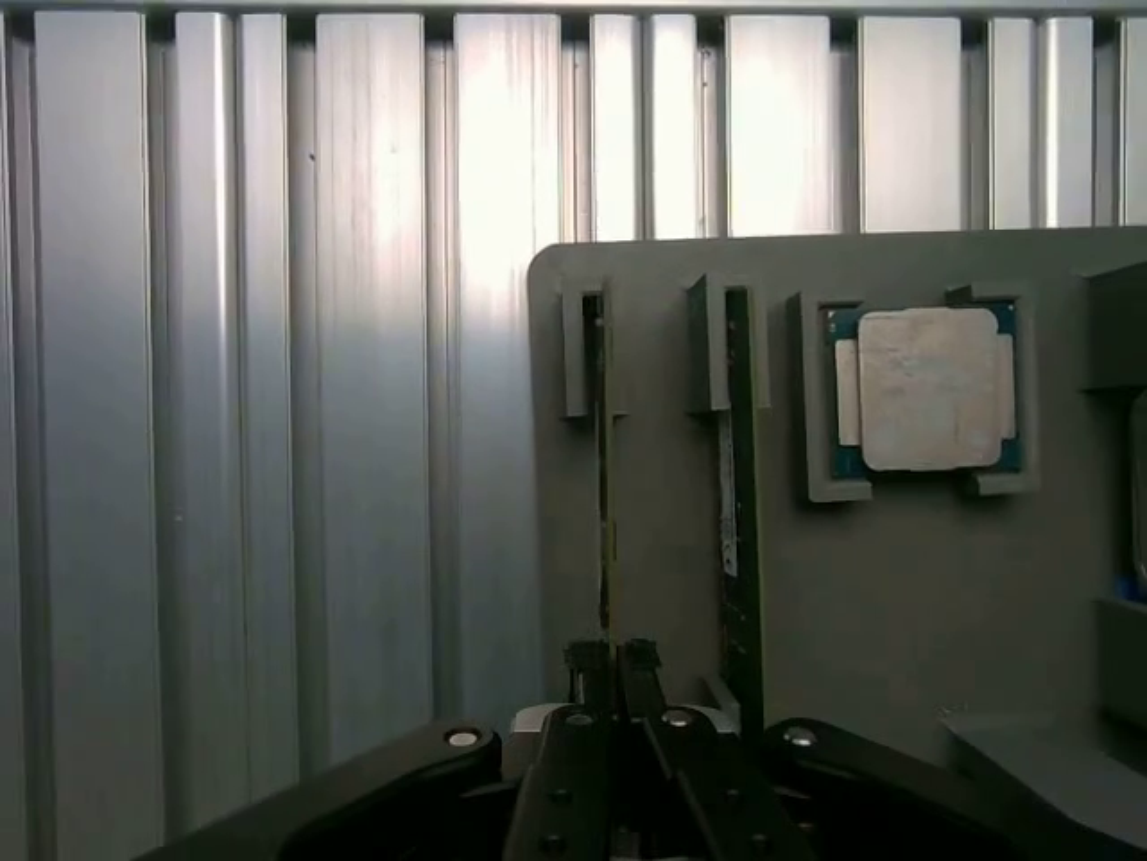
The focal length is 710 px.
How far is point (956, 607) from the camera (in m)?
0.201
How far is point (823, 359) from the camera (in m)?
0.189
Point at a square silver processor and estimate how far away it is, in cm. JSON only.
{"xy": [934, 399], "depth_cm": 18.7}
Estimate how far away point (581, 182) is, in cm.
20.6
